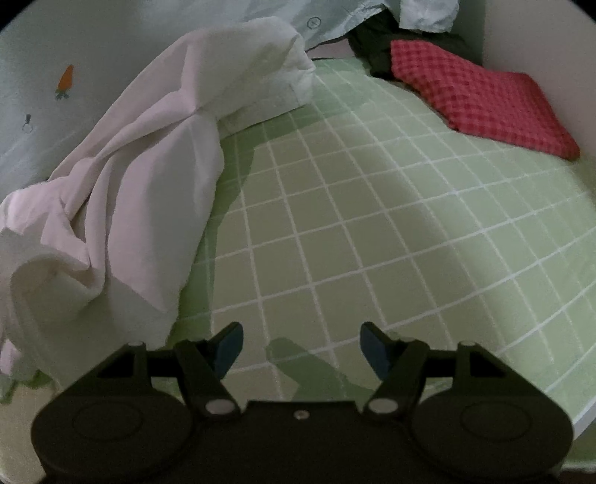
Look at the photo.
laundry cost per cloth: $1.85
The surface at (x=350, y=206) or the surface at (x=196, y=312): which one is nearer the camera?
The surface at (x=196, y=312).
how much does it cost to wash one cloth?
it costs $1.85 per cloth.
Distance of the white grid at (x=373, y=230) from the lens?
About 204 millimetres.
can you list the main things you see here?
there's a crumpled white cloth, a red checked cloth, a dark cloth, a pale sheet with a carrot print, and a black gripper on a green grid-patterned surface.
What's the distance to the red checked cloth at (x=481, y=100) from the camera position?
About 249 millimetres.
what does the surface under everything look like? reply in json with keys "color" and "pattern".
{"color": "green", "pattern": "white grid lines"}
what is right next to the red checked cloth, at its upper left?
a dark, crumpled cloth
